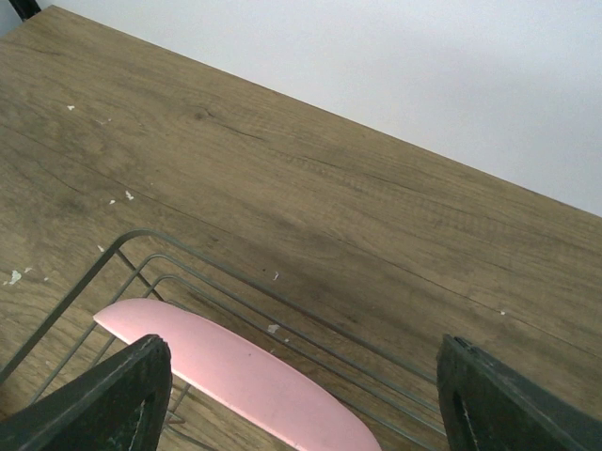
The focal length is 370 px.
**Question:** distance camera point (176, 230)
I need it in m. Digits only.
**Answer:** 0.41

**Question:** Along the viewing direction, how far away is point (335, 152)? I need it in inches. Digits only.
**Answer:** 18

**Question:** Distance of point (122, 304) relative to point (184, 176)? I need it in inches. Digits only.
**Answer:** 11

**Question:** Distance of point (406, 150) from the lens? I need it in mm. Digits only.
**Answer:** 467

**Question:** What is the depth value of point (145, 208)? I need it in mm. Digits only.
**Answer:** 421

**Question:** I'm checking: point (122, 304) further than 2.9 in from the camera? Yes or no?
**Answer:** Yes

